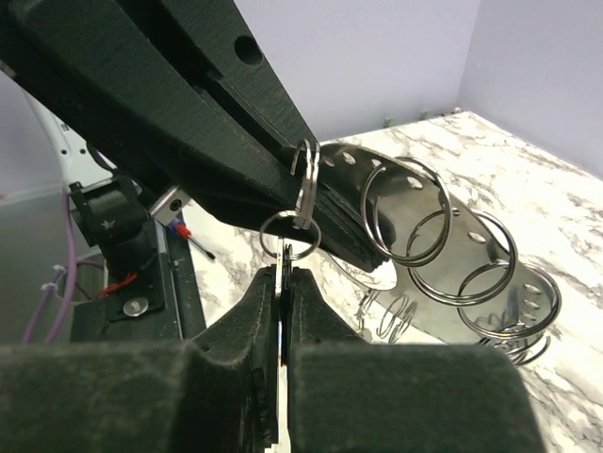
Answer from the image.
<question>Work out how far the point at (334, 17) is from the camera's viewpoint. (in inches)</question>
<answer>~28.0 in</answer>
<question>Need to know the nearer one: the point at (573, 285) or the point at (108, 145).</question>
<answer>The point at (108, 145)</answer>
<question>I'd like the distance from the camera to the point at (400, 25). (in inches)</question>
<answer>~30.3 in</answer>
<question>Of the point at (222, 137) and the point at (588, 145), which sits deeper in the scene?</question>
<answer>The point at (588, 145)</answer>
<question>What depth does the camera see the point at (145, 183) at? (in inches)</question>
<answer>~6.0 in</answer>
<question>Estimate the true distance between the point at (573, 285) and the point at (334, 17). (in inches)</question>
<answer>~24.1 in</answer>
